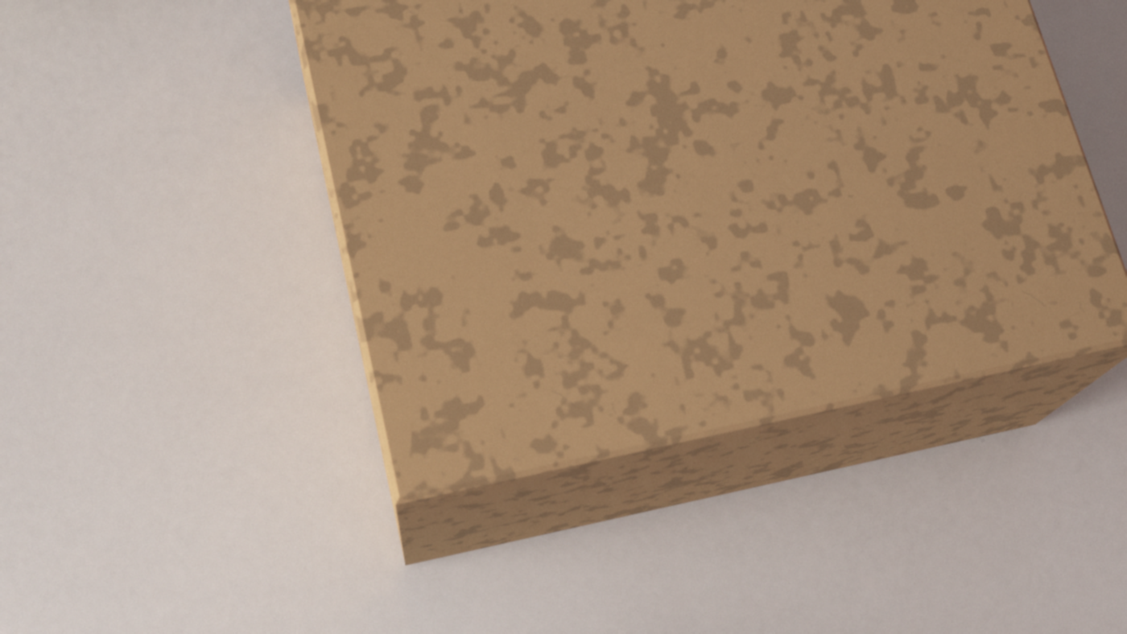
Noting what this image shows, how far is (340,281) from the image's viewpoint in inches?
11.80

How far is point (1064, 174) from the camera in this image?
0.256m

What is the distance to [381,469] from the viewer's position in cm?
28.9

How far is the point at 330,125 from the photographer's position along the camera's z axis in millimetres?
251

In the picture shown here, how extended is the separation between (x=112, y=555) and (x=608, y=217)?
0.348 ft

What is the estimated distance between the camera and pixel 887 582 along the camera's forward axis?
0.289 meters

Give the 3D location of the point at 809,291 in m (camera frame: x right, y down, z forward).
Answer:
(0.037, -0.004, 0.247)

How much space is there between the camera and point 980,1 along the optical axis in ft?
0.868

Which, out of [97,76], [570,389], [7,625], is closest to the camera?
[570,389]

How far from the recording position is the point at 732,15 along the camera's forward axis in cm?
26.1

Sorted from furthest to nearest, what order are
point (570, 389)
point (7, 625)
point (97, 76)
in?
point (97, 76) > point (7, 625) > point (570, 389)

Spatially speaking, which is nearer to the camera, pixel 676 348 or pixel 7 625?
pixel 676 348

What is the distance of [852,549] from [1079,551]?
0.041 m

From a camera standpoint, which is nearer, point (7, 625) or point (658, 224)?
point (658, 224)

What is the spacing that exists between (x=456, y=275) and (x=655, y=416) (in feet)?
0.119

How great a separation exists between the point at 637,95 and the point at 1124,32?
124mm

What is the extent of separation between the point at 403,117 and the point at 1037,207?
9.9 cm

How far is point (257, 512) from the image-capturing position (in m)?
0.286

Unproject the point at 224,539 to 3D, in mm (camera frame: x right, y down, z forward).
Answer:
(-58, 38, 284)

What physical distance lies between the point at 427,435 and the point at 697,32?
0.255ft

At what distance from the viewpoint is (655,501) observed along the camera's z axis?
0.924 feet

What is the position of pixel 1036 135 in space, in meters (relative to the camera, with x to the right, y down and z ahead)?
(0.074, -0.028, 0.258)
